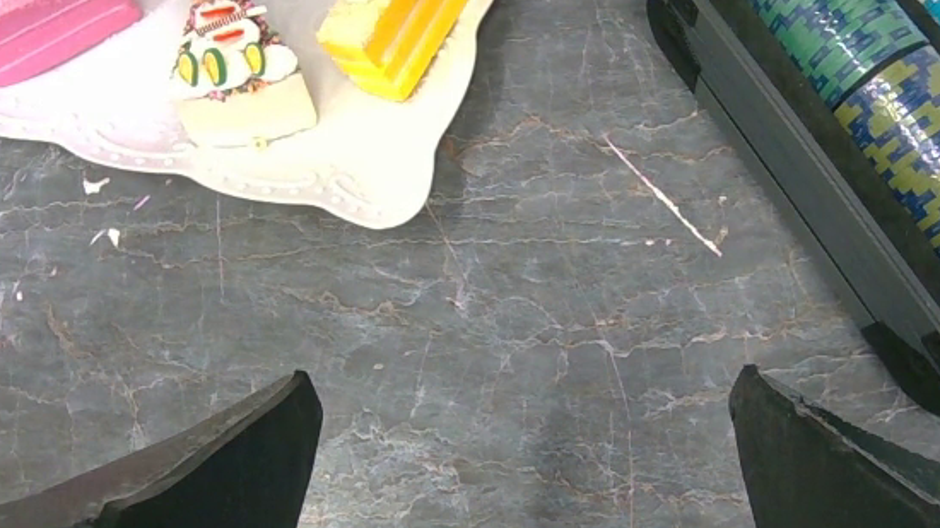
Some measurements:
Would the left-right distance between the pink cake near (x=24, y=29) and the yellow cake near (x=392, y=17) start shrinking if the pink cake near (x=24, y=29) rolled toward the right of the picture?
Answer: Yes
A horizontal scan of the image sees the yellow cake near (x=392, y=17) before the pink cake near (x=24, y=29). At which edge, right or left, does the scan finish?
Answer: Left
